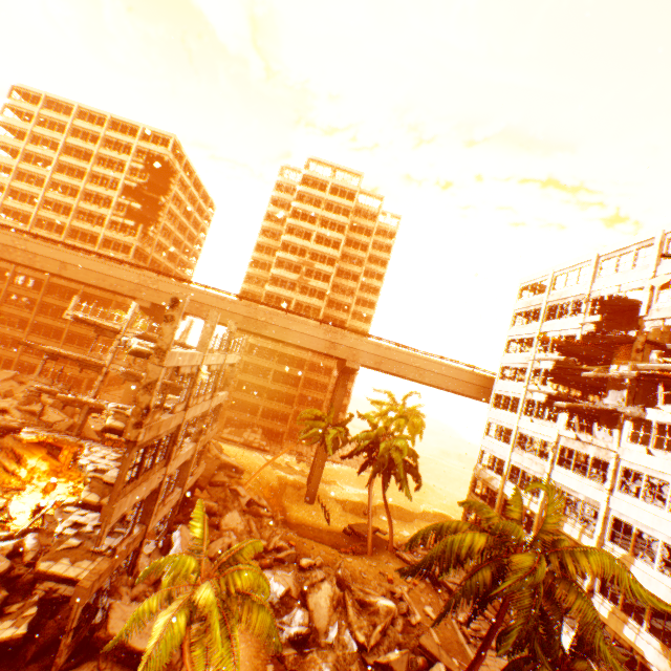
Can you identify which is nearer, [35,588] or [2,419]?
[35,588]

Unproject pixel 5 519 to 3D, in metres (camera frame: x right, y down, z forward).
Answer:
(-18.98, 10.59, 19.31)

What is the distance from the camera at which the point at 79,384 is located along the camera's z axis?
176 ft

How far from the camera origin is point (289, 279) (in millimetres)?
55594

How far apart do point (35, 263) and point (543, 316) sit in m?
52.2

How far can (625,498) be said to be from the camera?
19812 millimetres

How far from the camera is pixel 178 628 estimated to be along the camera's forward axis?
357 inches

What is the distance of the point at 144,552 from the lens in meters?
19.4

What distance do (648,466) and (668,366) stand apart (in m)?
5.88

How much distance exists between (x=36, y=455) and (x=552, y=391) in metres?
40.2

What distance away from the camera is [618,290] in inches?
963

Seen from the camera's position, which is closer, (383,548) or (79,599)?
(79,599)

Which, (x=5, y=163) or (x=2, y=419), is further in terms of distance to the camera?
(x=5, y=163)

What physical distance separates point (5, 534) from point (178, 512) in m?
9.05

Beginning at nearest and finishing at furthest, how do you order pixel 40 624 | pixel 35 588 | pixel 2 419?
1. pixel 40 624
2. pixel 35 588
3. pixel 2 419

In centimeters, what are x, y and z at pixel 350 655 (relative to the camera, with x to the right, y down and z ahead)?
(80, 1678, 1758)

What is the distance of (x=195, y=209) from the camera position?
67.2m

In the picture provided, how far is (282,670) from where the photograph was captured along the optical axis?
16.3 m

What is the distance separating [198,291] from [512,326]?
3440 centimetres

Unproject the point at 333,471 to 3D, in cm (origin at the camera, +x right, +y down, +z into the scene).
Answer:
(-23, 2026, 5006)

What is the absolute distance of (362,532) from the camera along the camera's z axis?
34.5m

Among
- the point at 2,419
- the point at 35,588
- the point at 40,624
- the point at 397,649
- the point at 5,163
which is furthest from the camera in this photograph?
the point at 5,163

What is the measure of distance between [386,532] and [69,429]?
32808 millimetres
